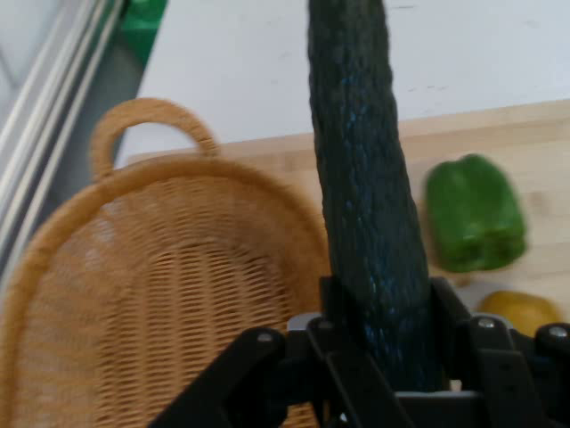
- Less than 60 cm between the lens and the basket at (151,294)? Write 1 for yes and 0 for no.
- 1
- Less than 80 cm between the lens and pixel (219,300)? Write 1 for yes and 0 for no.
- 1
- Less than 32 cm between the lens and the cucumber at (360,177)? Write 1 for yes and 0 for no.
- 1
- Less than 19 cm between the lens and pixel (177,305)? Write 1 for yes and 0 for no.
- 0
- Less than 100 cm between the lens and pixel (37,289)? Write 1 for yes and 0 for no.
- 1
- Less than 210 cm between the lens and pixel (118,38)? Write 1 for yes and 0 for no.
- 1
